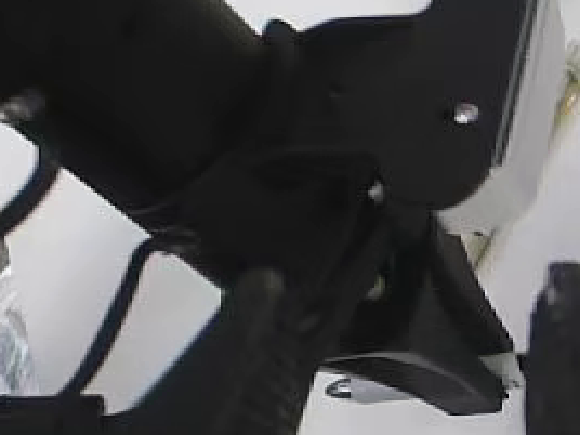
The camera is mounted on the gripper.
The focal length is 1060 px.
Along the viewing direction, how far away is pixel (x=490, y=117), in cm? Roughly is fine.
22 centimeters.
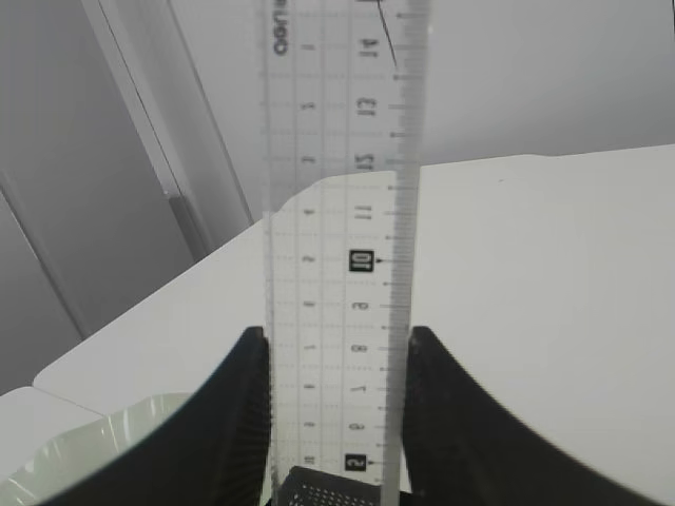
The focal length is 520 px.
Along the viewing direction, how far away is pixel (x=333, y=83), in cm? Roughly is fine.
9 centimeters.
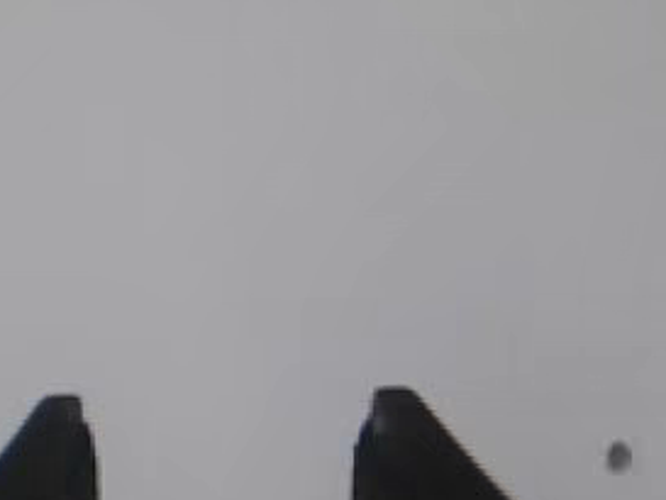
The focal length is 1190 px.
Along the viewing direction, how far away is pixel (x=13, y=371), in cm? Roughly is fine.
33 centimeters.
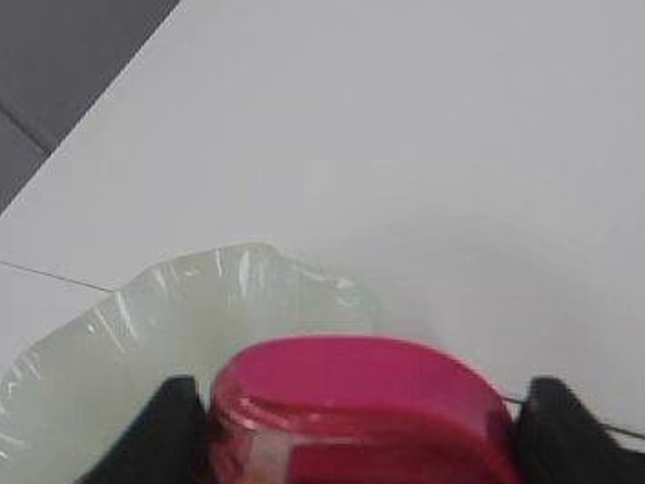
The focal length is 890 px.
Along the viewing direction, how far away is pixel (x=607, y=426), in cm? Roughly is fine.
28 centimeters.
